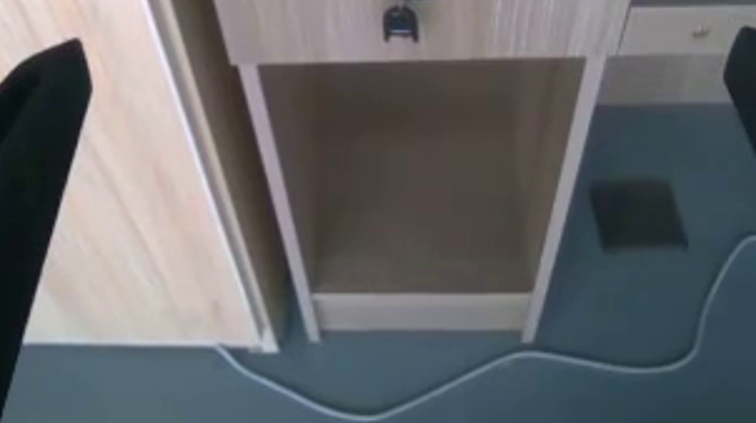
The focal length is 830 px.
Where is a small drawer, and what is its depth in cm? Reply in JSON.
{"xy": [524, 3], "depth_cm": 56.4}
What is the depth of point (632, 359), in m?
1.014
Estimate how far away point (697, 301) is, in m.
1.052
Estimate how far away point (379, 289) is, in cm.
95.5
